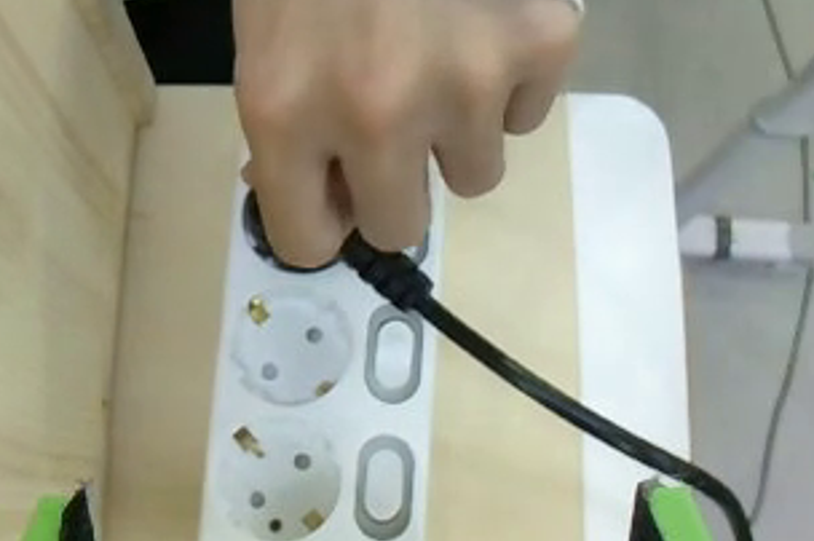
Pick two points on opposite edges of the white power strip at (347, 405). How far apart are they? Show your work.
Real span ≈ 6.7 cm
Opposite edges: (215, 392), (431, 414)
Span in the image = √((431 - 215)² + (414 - 392)²) = 217 px
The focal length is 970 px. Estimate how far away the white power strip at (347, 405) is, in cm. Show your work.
Depth = focal length × real span / span in the image = 970 × 6.7 / 217 = 29.9 cm
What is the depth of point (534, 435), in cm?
33.1
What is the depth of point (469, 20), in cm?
22.5
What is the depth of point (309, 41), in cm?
22.7
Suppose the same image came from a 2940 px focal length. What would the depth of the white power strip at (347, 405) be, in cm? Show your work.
Depth = focal length × real span / span in the image = 2940 × 6.7 / 217 = 90.8 cm
